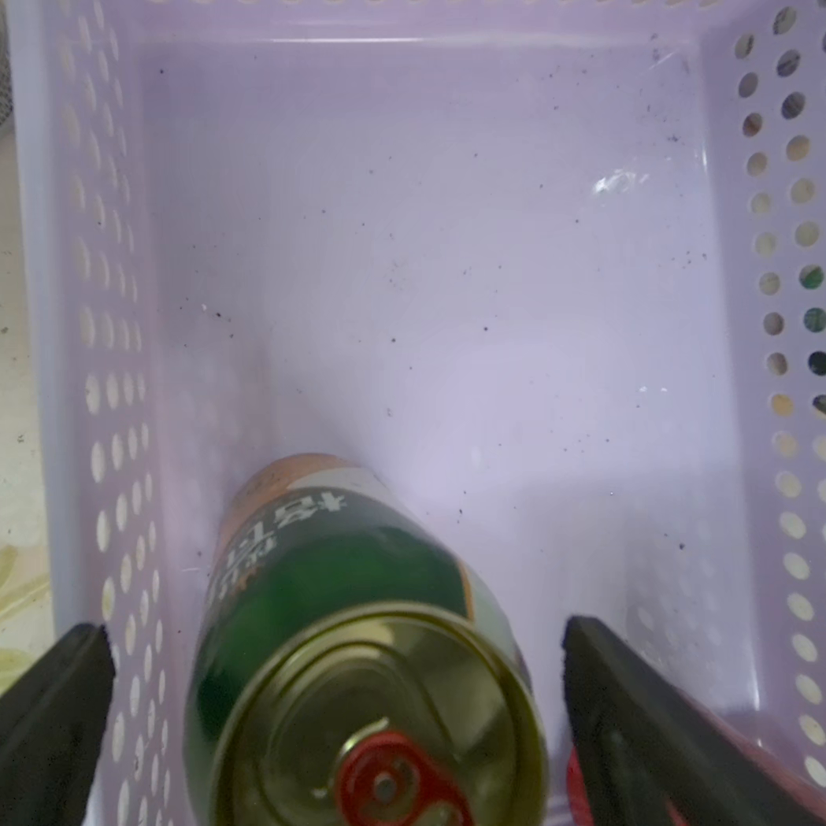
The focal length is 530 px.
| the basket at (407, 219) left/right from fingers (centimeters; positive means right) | 2.8 |
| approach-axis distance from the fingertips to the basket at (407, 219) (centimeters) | 14.3 |
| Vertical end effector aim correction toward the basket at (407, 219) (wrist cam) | up |
